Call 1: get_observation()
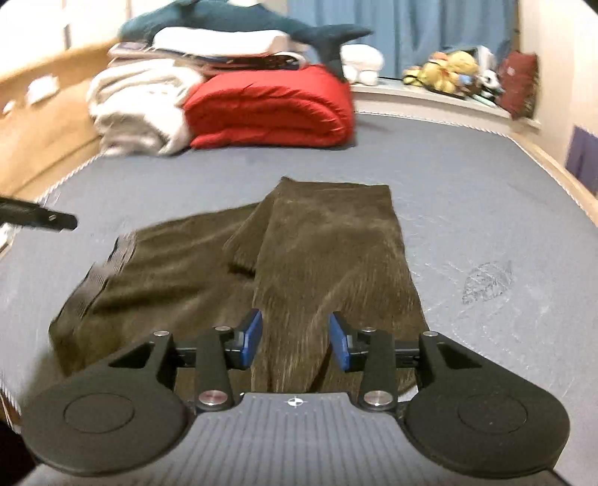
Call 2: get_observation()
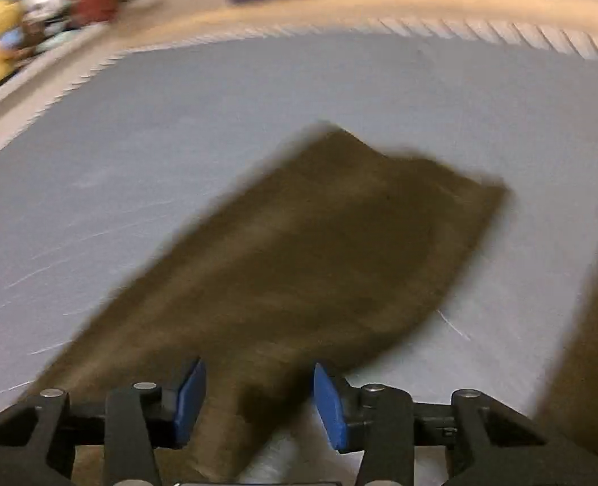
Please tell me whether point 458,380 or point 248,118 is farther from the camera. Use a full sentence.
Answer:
Of point 458,380 and point 248,118, the one farther from the camera is point 248,118.
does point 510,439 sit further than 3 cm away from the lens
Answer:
Yes
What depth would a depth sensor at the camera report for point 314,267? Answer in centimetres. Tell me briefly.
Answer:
Point 314,267 has a depth from the camera of 27.3 cm.
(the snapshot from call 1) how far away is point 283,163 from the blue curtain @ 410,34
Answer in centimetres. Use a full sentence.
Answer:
Going straight from the blue curtain @ 410,34 to point 283,163 covers 148.2 cm.
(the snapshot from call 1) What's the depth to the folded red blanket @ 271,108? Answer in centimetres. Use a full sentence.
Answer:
The distance from the camera to the folded red blanket @ 271,108 is 75.9 cm.
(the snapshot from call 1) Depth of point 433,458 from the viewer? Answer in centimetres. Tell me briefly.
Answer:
The range from the camera to point 433,458 is 3.7 cm.
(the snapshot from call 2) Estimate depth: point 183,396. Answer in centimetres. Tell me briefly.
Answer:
Point 183,396 lies at roughly 9.2 cm from the camera.
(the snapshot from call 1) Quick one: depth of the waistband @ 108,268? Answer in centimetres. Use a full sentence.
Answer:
The z-distance from the camera to the waistband @ 108,268 is 40.6 cm.
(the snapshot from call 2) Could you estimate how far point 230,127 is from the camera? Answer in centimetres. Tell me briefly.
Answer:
The picture puts point 230,127 at a depth of 47.9 cm.
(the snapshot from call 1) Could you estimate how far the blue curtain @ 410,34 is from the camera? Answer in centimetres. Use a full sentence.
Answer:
The blue curtain @ 410,34 lies at roughly 127.7 cm from the camera.
